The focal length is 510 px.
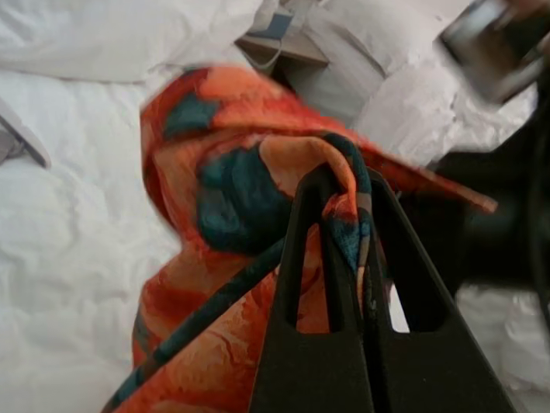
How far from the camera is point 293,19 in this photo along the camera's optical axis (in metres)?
1.690

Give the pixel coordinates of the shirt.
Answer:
(233, 174)

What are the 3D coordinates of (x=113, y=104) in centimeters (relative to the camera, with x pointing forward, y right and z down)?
(83.7, -26.4, -16.8)

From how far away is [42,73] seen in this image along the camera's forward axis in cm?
80.1

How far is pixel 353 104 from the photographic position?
1.525 metres

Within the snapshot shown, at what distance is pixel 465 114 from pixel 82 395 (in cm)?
108.6

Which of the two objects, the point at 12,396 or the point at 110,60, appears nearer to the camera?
the point at 12,396

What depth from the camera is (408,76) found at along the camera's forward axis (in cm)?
132.7

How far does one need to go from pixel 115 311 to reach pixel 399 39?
1.178 meters

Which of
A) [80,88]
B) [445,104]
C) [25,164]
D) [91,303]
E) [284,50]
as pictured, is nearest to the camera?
[91,303]

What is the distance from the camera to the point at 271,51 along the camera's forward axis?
1.539m

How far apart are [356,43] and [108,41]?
0.911 metres

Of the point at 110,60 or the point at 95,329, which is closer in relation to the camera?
the point at 95,329

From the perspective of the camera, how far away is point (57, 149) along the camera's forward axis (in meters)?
0.699

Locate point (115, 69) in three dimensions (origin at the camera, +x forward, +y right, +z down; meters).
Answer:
(0.870, -0.271, -0.234)

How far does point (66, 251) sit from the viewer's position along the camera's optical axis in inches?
22.49

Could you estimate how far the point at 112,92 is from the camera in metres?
0.859

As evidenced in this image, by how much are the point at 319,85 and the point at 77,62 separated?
0.968 m
